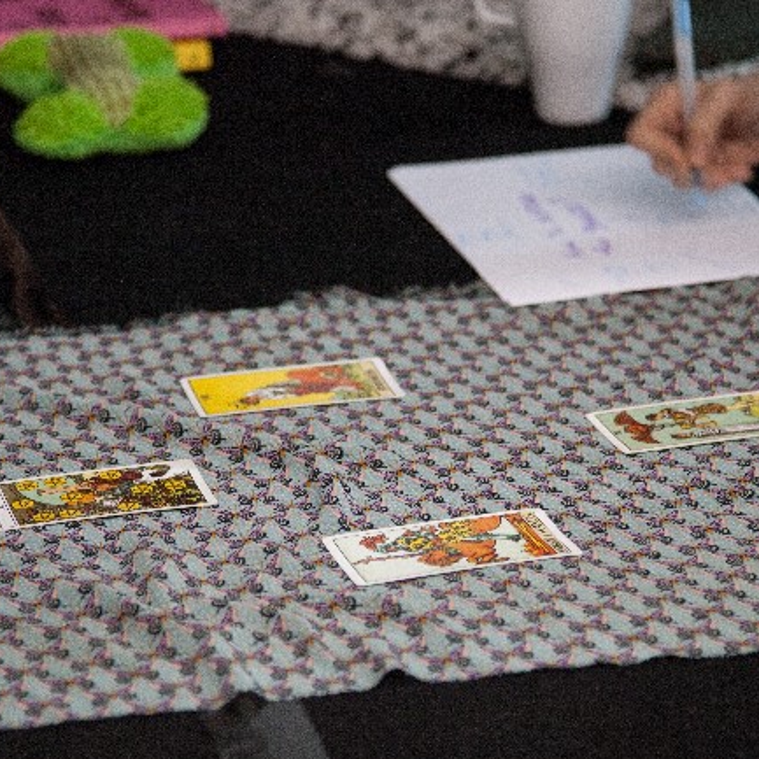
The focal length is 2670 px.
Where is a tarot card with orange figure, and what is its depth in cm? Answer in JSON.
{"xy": [447, 546], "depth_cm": 137.7}
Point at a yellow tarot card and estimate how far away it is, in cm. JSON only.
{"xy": [705, 419], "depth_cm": 151.5}
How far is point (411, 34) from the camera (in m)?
2.166
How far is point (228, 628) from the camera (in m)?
1.306
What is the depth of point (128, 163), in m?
1.929
